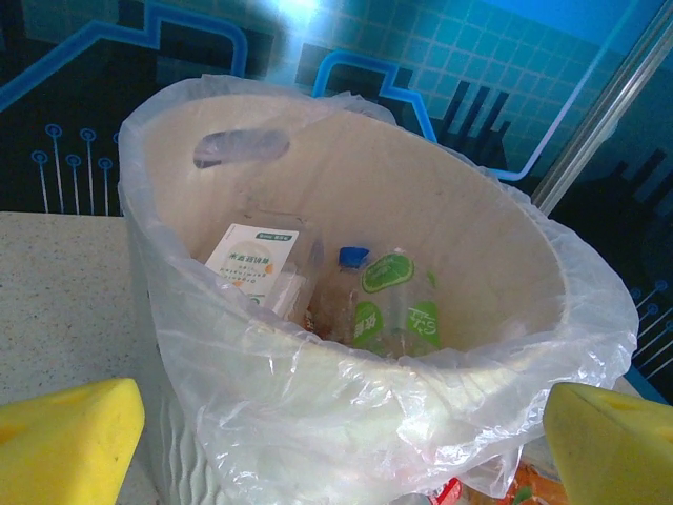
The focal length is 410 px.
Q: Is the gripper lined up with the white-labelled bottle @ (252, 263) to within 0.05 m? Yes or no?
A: No
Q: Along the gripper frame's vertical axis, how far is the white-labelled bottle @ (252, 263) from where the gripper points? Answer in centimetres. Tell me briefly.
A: You'd move 7.6 cm down.
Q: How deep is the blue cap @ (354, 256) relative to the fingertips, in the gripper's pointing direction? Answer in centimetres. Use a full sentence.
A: The remaining forward travel before the fingers are even with the blue cap @ (354, 256) is 28.0 cm.
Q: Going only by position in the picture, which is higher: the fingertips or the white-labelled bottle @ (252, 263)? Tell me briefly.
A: The white-labelled bottle @ (252, 263) is higher in the picture.
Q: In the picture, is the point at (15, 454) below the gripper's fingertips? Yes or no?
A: Yes.
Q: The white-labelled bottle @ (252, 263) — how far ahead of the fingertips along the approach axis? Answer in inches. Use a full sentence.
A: The approach depth from the fingertips to the white-labelled bottle @ (252, 263) is about 8.0 in.
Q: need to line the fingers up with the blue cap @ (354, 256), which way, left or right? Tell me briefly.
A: The blue cap @ (354, 256) lies to the gripper's right.
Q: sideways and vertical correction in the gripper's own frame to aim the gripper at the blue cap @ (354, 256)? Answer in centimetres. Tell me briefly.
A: Move 1.1 cm right and 10.9 cm down.
